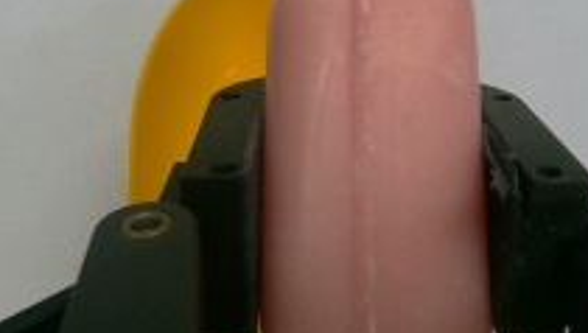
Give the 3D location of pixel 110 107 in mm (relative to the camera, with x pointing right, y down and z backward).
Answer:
(-58, -19, -195)

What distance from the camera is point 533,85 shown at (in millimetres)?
202

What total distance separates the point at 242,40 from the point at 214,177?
0.084m

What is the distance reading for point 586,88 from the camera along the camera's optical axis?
0.664 ft

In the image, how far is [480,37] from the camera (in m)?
0.206

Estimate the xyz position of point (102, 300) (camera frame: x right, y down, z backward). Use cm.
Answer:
(-2.0, 1.4, -6.5)

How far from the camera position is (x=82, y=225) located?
0.184 metres

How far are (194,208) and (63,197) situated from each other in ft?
0.393

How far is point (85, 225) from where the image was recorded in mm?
184

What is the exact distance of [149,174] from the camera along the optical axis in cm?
13.8

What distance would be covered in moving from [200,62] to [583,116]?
0.130m

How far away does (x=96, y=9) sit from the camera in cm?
20.4

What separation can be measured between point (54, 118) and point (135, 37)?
0.037m

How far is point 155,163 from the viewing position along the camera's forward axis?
140 millimetres

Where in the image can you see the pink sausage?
(373, 216)
